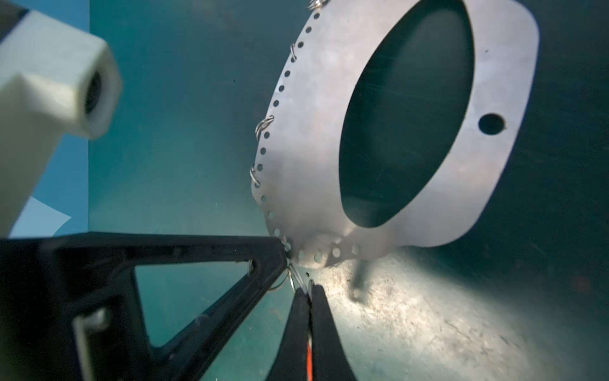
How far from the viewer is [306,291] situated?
0.09 meters

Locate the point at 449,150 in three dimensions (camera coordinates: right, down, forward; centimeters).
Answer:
(7.4, -1.1, 11.1)

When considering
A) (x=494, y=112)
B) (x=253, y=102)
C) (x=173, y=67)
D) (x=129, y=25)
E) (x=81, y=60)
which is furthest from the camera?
(x=129, y=25)

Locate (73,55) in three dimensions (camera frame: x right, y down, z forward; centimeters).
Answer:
(-7.4, -3.5, 6.7)

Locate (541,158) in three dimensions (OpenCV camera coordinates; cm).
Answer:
(10.2, -0.6, 9.3)

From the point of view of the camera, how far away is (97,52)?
0.07m

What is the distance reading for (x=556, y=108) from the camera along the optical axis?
0.09 metres

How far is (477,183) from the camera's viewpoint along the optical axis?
0.10 m

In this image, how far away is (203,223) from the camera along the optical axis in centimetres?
22.7

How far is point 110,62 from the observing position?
7.9 cm

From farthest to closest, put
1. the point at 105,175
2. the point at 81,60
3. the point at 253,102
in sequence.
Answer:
the point at 105,175
the point at 253,102
the point at 81,60

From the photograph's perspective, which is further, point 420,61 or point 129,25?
point 129,25

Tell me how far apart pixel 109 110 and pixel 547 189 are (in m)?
0.18

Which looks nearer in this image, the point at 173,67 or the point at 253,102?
the point at 253,102

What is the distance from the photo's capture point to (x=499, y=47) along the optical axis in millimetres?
98

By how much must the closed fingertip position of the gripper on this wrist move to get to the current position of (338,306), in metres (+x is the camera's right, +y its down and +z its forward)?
(0.023, 0.034, 0.052)

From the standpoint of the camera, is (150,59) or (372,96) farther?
(150,59)

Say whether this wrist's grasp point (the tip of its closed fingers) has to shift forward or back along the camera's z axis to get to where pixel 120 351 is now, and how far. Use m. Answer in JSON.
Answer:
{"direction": "back", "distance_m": 0.039}

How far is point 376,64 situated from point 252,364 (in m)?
0.25

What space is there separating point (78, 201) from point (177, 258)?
1.862 feet

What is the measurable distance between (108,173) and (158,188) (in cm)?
18.6

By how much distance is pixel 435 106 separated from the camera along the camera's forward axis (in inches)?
4.48

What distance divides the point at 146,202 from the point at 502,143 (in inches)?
14.77

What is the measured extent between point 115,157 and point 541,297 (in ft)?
1.65

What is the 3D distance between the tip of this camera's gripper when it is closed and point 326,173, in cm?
6.2

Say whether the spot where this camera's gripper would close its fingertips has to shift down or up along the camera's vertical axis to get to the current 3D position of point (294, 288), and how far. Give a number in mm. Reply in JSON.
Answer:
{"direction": "down", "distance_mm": 30}

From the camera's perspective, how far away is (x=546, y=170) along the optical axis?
92mm
